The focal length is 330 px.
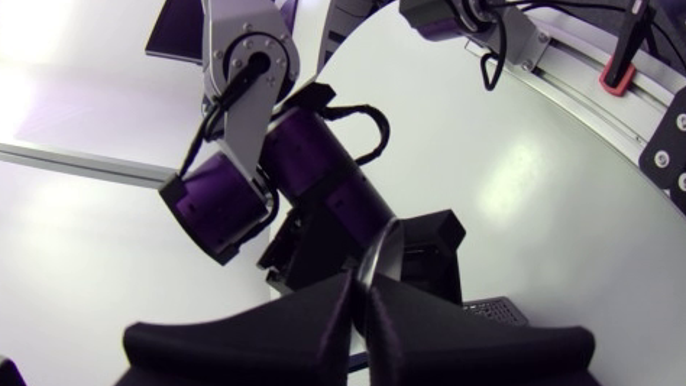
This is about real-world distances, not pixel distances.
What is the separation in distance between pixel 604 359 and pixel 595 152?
214 millimetres

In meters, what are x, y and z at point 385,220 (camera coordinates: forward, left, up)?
(0.227, -0.030, -0.019)

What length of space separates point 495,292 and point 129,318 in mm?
900

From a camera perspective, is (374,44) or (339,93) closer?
(374,44)

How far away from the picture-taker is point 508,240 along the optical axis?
0.346 meters

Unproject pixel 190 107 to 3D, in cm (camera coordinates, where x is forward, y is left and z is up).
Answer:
(178.0, 92.2, 51.0)

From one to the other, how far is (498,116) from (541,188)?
115 millimetres

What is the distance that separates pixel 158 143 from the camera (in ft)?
4.616

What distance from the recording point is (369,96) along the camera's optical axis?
2.126ft

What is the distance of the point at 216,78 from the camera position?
0.177 m

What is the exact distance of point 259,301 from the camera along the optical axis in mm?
1001

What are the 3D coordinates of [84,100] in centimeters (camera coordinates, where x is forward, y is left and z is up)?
(135.9, 145.0, 51.1)

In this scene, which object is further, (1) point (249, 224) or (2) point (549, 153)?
(2) point (549, 153)

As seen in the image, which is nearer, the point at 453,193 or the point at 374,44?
the point at 453,193

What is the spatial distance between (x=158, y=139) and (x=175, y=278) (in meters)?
0.841

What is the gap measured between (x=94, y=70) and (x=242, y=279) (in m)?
1.730

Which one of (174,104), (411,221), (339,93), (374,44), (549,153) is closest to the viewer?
(411,221)

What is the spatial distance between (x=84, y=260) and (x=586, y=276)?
3.854 ft

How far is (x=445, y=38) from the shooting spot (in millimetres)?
294

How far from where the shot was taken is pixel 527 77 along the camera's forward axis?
0.304 meters

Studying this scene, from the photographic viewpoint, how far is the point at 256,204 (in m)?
0.207

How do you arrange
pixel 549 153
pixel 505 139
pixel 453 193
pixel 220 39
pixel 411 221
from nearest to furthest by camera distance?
pixel 220 39 → pixel 411 221 → pixel 549 153 → pixel 505 139 → pixel 453 193

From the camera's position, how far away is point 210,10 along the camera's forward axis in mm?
175
